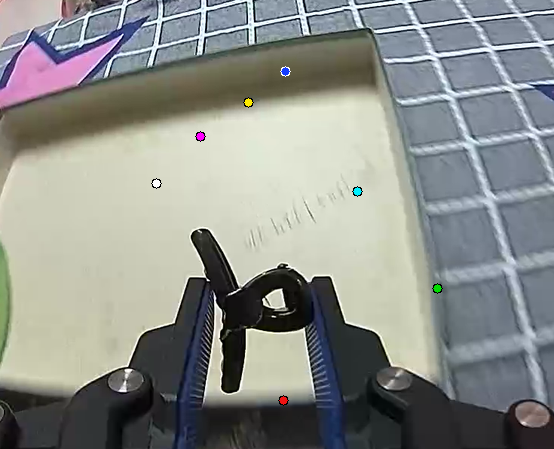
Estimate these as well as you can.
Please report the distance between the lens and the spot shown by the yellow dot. 299mm
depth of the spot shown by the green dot 181mm
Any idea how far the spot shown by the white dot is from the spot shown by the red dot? 162mm
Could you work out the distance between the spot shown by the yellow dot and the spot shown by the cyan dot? 102mm
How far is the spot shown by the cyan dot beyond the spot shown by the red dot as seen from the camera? 76mm
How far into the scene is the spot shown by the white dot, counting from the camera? 280mm
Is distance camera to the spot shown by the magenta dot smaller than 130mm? Nope
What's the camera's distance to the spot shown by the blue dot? 289mm
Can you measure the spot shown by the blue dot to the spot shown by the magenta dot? 69mm
